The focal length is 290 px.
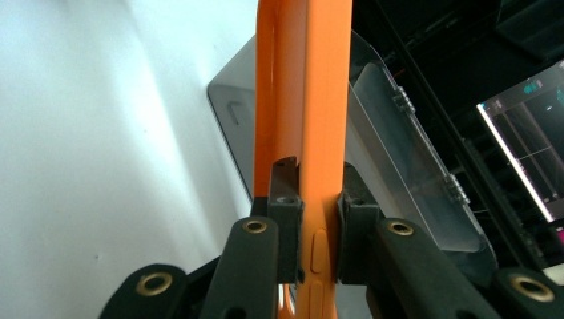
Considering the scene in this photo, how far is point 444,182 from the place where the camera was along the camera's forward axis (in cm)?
28.4

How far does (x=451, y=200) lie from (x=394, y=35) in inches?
40.41

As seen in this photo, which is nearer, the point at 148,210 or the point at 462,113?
the point at 148,210

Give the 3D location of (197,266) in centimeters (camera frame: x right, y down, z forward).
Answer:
(-4.4, 5.5, 14.9)

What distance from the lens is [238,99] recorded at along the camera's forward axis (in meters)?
0.202

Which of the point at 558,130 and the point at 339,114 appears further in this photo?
the point at 558,130

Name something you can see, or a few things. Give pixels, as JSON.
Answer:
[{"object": "orange slab", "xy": [306, 87]}]

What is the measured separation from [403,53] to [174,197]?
1.144 m

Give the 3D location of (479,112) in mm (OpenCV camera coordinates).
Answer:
(902, -216, 1311)

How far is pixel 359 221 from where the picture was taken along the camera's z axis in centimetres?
7.1

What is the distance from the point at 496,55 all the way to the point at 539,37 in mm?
368

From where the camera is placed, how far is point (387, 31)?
1.153 meters

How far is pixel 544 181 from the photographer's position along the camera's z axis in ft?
4.096

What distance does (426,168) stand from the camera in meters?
0.300

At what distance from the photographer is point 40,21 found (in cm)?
15.0

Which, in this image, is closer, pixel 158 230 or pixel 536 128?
pixel 158 230

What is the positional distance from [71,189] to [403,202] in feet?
0.497

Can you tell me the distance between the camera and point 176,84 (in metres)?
0.202
